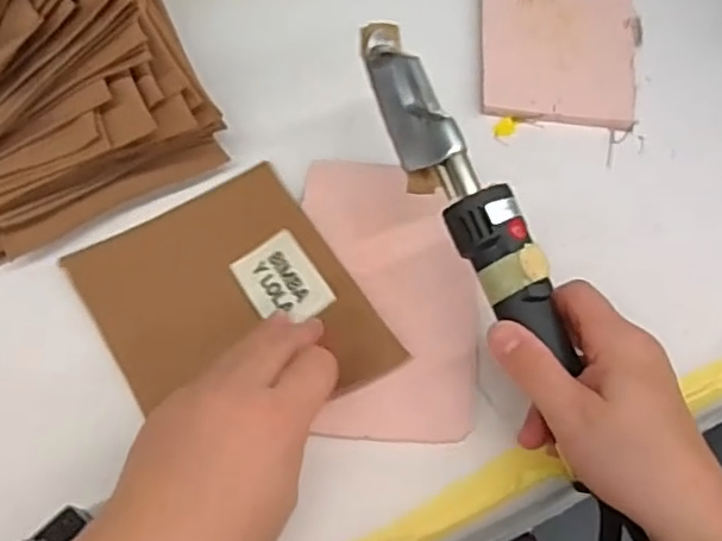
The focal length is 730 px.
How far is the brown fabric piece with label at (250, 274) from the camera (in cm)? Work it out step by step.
Opposite edges: (119, 370), (342, 265)
True size ≈ 14.1 cm
Apparent size = √((342 - 119)² + (370 - 265)²) = 246 px
Distance from the camera = focal length · true size / apparent size = 730 · 14.1 / 246 = 41.8 cm
